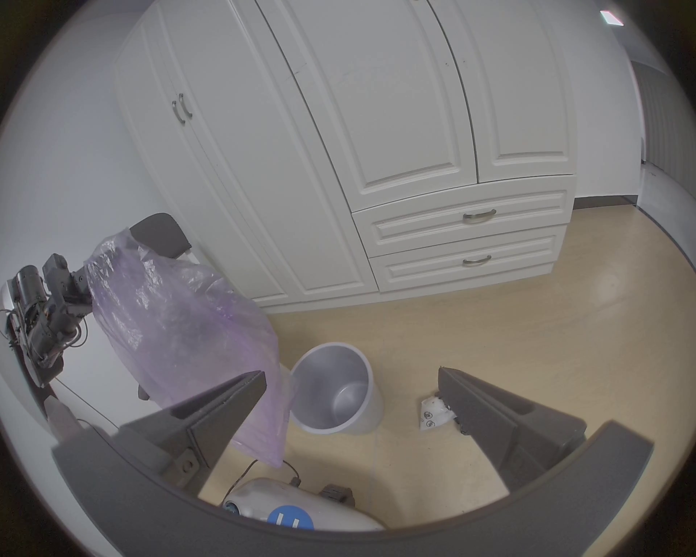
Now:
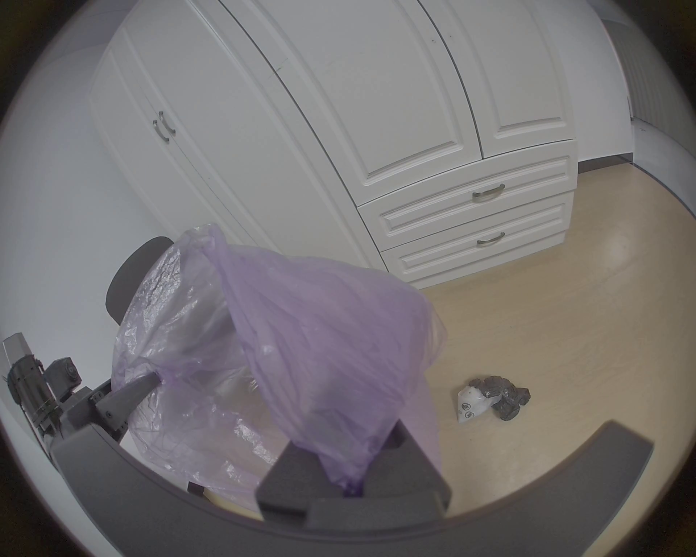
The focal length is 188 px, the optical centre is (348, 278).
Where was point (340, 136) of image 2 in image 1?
[344, 145]
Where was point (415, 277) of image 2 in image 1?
[400, 287]
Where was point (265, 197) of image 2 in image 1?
[268, 191]
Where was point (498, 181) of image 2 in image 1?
[491, 206]
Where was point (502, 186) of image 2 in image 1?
[494, 211]
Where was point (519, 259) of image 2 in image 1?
[503, 283]
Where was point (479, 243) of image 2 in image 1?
[464, 262]
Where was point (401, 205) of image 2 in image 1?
[393, 217]
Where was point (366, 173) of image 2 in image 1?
[364, 182]
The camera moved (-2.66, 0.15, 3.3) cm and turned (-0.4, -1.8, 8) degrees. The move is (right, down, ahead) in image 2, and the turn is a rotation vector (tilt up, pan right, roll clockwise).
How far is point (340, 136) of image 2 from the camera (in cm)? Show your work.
Same point in image 1: (344, 145)
Lens distortion: too large to triangulate
Depth ≈ 41.5 cm
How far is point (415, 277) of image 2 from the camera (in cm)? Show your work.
Same point in image 1: (400, 287)
Lens distortion: small
Corrected for the turn = (400, 287) rotated by (0.4, 1.8, -8) degrees = (407, 278)
Disparity in x = 407 − 415 = -8 px, too small to triangulate
Depth ≈ 72.8 cm
